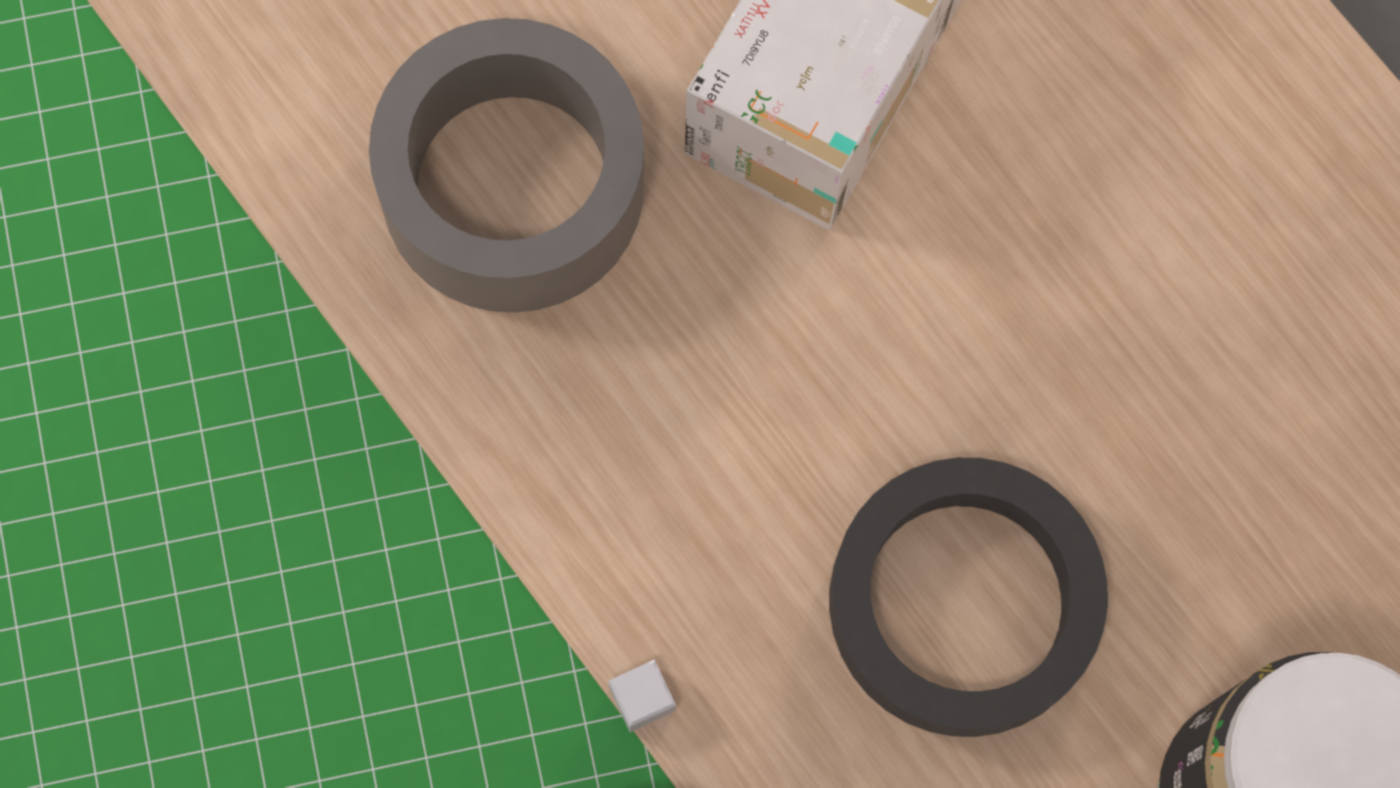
The cube near 642,695 has a depth from the camera of 1015mm.
The depth at point 507,629 is 1041mm.
The camera is separated from point 993,323 by 1074mm.
The distance from the camera to point 1269,618 is 1046mm.
In this image, the depth of point 740,606 is roughly 1044mm.
Seen from the camera, point 378,157 lies at a depth of 1036mm.
